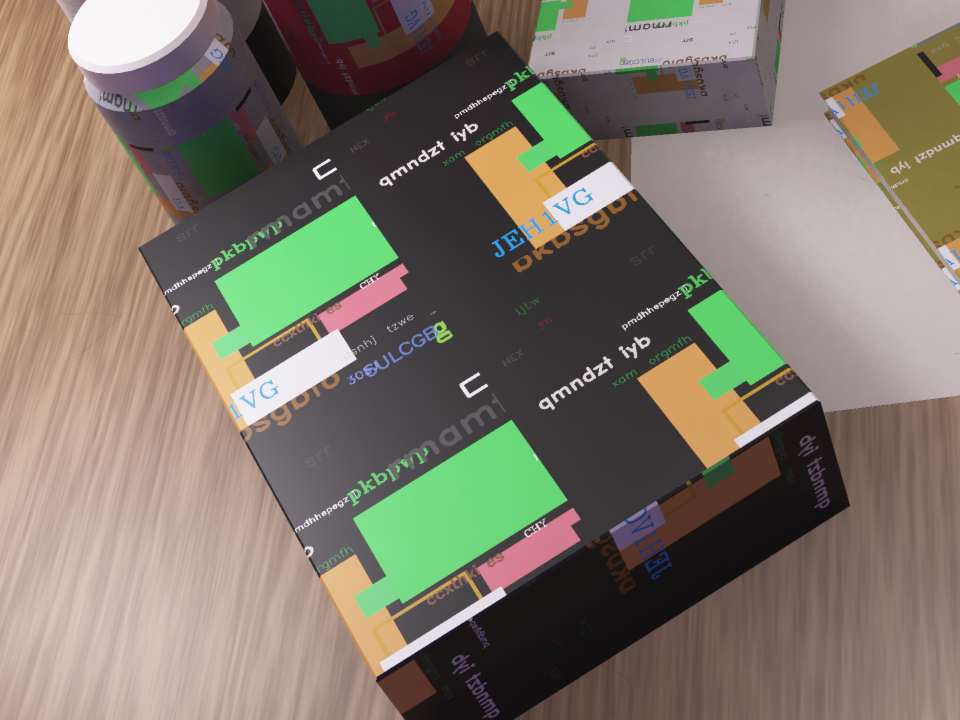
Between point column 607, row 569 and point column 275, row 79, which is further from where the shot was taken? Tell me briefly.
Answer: Point column 275, row 79, by depth.
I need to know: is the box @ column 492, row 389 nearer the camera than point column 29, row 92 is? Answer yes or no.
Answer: yes
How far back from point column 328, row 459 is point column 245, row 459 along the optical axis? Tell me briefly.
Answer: It's 9.3 cm deeper.
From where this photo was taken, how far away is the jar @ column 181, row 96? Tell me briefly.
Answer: About 70.1 cm from the camera.
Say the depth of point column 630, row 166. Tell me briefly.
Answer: It's about 73.5 cm away.
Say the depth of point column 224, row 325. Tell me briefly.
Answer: About 66.4 cm from the camera.
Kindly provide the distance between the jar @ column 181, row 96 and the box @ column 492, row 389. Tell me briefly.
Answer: Estimated: 18.1 cm.
